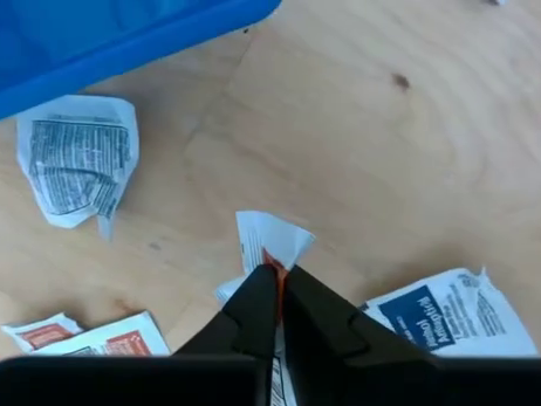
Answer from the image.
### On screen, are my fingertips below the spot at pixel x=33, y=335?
No.

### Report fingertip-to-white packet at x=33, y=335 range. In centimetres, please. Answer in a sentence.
That's about 11.5 cm.

